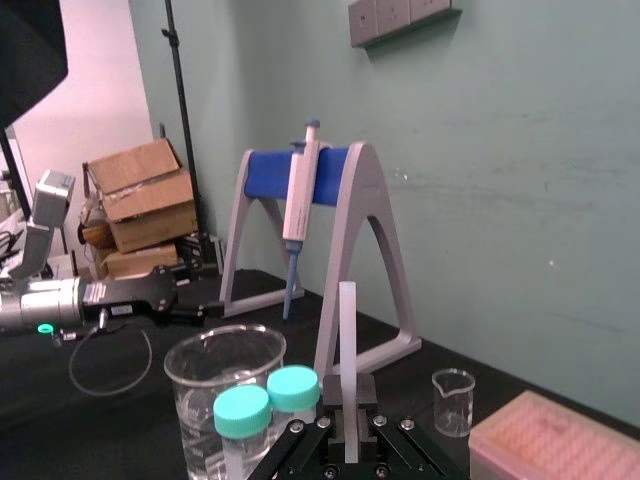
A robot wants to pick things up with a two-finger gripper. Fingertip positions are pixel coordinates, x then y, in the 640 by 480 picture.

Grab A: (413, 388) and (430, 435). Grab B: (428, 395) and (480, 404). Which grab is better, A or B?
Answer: B

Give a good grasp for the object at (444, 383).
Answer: [[420, 404], [485, 412]]

